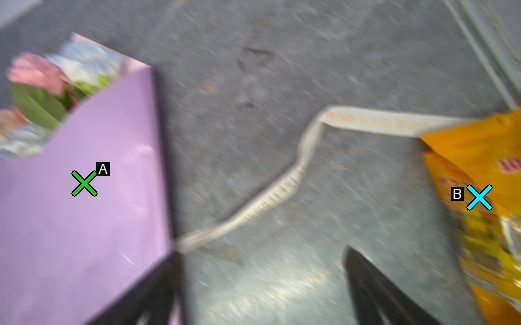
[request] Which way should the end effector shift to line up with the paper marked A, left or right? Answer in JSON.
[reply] {"answer": "left"}
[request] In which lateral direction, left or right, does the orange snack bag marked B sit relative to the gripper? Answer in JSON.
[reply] {"answer": "right"}
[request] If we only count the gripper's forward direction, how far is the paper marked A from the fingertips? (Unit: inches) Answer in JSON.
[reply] {"answer_in": 5.1}
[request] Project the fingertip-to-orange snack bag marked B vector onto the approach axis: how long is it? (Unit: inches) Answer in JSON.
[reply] {"answer_in": 2.3}
